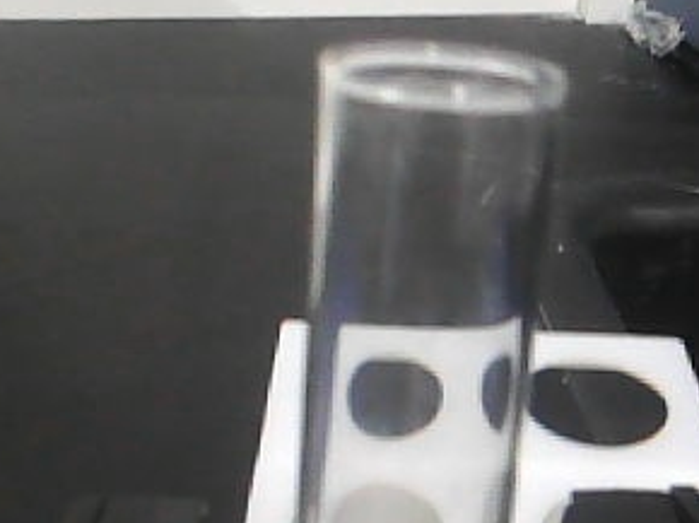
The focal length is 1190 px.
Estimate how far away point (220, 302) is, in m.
0.38
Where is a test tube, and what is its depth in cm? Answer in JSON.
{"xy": [430, 128], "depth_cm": 9.3}
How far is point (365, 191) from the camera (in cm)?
9.5
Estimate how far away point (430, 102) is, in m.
0.09
